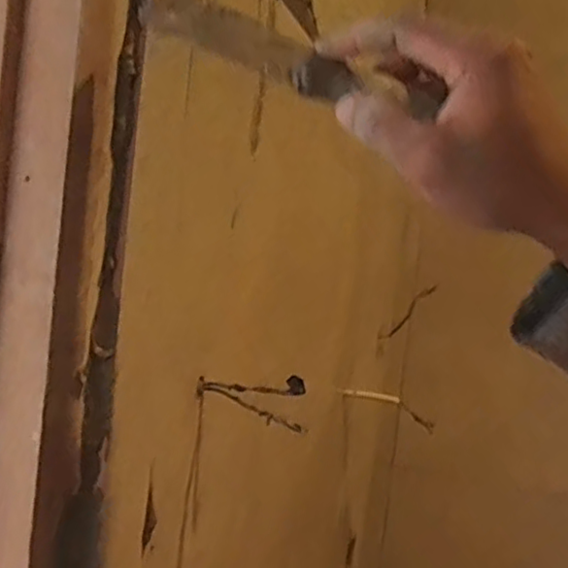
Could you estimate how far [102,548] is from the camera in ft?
1.342

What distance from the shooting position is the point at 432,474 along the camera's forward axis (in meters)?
1.463

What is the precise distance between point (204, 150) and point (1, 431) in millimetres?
235

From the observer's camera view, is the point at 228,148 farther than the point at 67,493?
Yes

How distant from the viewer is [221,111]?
495 mm

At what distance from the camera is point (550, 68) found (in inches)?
71.84

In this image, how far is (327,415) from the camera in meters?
0.991

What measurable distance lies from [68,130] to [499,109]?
0.710 ft

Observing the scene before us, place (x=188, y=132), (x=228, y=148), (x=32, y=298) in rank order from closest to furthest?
(x=32, y=298), (x=188, y=132), (x=228, y=148)

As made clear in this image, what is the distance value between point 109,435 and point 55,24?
23.3cm

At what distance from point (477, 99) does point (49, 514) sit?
0.310 meters

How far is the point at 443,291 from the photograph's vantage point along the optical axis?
126.7 cm

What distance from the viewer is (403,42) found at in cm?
31.7

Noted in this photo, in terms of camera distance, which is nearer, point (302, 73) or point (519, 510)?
point (302, 73)

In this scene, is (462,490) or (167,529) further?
(462,490)

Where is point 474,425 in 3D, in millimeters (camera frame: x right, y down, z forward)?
(387, 289, 1364)

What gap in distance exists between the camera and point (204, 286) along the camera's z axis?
0.515 m

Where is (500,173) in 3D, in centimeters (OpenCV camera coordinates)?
(9.6, -4.9, 30.4)

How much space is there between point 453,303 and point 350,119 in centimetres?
99.2

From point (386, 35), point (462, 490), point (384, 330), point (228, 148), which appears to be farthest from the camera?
point (462, 490)

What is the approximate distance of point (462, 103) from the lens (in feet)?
0.992

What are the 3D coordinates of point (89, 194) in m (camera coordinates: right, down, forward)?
(-0.110, -0.051, 0.379)

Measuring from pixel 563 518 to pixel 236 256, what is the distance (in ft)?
3.480
